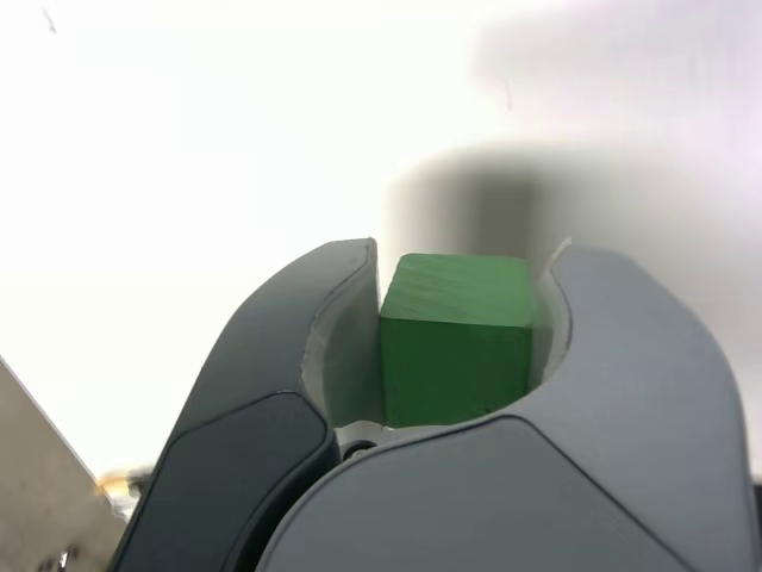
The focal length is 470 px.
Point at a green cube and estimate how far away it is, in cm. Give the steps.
Location: (480, 368)
Opposite edges: (380, 340), (530, 340)
Size in pixels = 530 - 380 = 150 px
Real size ~ 3.6 cm
Distance from the camera = focal length * real size / size in pixels = 470 * 3.6 / 150 = 11.3 cm
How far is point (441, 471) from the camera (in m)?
0.058
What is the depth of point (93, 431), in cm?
40.5
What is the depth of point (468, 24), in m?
0.193
